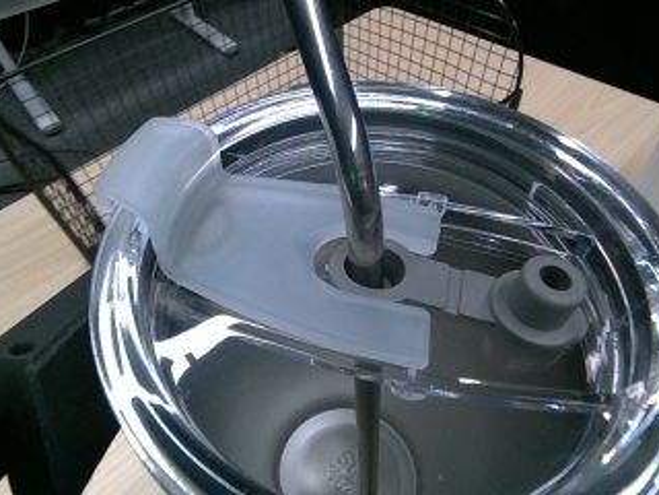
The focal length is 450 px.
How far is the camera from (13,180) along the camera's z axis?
1442 millimetres

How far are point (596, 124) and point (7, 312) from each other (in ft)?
1.94

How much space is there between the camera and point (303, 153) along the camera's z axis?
0.380ft

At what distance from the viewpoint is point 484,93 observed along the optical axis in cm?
51.8

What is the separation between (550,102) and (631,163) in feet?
0.38

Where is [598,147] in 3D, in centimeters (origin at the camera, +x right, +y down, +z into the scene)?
(27.5, -10.2, 45.3)

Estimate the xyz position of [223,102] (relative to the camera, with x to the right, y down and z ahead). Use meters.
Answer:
(-0.126, -0.172, 0.531)

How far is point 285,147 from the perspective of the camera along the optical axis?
0.11m

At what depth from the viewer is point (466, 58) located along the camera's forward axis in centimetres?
56.6

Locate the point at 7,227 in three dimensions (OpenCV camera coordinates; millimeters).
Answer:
(-305, -19, 422)

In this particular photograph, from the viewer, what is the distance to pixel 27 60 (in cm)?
190.1

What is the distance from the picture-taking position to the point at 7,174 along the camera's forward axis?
1.46 metres

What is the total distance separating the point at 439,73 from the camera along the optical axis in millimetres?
552

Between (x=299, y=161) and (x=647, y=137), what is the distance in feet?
1.62

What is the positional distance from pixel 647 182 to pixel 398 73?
1.030 feet

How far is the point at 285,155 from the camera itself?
114 millimetres
